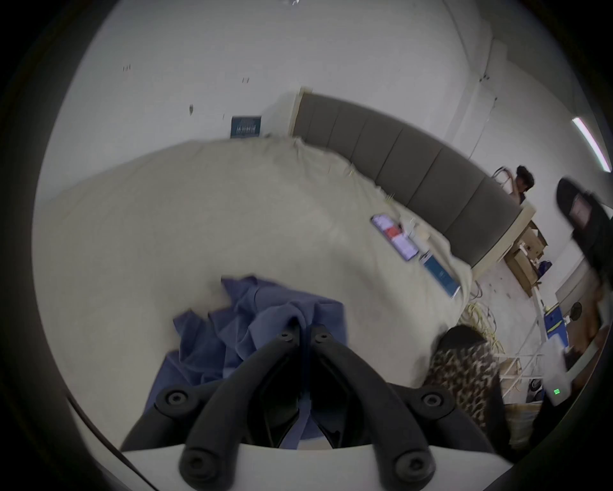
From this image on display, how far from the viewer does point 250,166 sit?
0.561m

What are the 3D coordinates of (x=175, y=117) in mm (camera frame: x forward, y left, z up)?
(555, 622, 608)

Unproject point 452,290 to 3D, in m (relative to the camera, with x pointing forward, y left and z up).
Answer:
(0.394, -0.413, -0.125)

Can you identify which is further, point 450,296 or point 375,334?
point 450,296

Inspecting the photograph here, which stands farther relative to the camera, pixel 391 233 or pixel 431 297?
pixel 391 233

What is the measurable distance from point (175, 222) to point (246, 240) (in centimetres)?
17.0

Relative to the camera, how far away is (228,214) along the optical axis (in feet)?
1.239

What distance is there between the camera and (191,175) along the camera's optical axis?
1.498 ft

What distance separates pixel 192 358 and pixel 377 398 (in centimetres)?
23.1

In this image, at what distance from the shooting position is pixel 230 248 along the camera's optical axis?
321mm

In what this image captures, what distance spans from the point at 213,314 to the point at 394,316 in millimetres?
321

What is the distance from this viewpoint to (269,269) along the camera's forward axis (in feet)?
1.030

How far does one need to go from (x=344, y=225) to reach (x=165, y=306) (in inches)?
16.28

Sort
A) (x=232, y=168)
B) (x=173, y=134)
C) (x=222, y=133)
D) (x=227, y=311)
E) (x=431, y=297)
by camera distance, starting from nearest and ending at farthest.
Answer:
(x=227, y=311), (x=431, y=297), (x=232, y=168), (x=173, y=134), (x=222, y=133)

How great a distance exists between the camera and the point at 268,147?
73.0 centimetres

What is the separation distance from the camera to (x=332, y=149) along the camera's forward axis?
0.752m

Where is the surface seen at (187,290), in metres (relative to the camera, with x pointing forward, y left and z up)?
(0.243, 0.190, -0.071)

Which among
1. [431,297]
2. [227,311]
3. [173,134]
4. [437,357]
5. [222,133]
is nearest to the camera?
[227,311]

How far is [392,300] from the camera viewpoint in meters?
0.336

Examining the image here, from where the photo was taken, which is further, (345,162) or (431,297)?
(345,162)

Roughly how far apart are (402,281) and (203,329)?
404mm

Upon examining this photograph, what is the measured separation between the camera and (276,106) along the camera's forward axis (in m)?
0.844

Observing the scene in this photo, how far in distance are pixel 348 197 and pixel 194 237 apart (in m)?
0.440
